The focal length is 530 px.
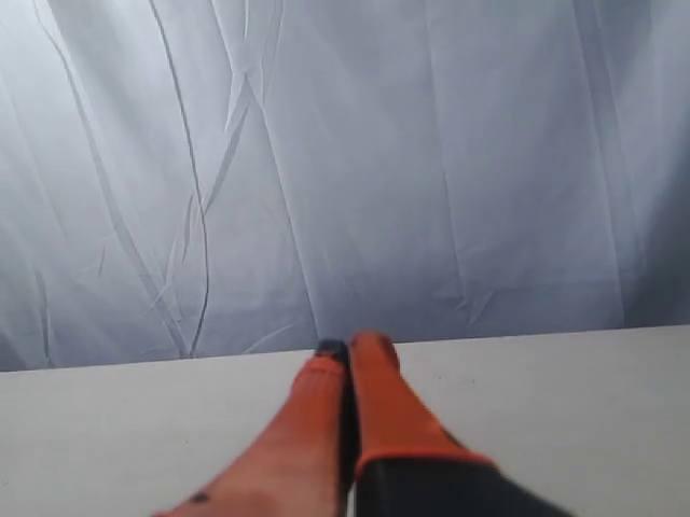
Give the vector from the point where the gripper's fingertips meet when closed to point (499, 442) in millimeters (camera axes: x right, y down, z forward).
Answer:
(159, 178, 430)

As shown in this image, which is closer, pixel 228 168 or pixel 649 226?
pixel 649 226

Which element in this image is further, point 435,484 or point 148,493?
point 148,493

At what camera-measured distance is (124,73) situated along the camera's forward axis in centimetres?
79.7

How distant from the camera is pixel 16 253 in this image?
948 millimetres

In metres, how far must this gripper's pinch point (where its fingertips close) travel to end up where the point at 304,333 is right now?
0.799

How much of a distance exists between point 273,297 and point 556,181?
1.564 ft

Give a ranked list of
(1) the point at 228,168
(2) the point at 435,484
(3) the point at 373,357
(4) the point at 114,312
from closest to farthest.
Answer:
(2) the point at 435,484, (3) the point at 373,357, (1) the point at 228,168, (4) the point at 114,312

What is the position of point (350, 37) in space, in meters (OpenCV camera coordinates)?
(0.010, -0.270, 0.722)

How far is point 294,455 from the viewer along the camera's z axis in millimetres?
73

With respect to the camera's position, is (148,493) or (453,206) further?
(453,206)

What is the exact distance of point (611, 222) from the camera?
2.453 feet

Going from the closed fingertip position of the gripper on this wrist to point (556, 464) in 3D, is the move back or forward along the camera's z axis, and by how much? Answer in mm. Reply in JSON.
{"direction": "forward", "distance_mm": 390}

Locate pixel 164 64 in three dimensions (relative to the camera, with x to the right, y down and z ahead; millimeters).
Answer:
(-261, -252, 782)

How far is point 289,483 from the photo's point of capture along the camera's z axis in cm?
6.5

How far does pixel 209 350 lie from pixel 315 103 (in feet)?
1.584

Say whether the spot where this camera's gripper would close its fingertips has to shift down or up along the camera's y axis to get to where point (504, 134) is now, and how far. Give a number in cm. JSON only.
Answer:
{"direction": "up", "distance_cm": 17.5}

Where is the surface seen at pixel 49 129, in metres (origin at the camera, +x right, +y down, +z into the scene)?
(-0.468, -0.170, 0.852)

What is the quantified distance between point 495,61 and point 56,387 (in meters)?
0.781

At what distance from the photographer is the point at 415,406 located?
0.285 ft

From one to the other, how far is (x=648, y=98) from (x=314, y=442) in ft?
2.473

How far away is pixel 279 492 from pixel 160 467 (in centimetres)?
61.7

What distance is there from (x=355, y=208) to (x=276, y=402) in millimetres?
306

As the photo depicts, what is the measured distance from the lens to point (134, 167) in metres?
0.853

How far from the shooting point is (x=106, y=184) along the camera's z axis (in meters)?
0.872

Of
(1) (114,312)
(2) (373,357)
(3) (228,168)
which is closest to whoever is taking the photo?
(2) (373,357)

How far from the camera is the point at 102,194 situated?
88.0 cm
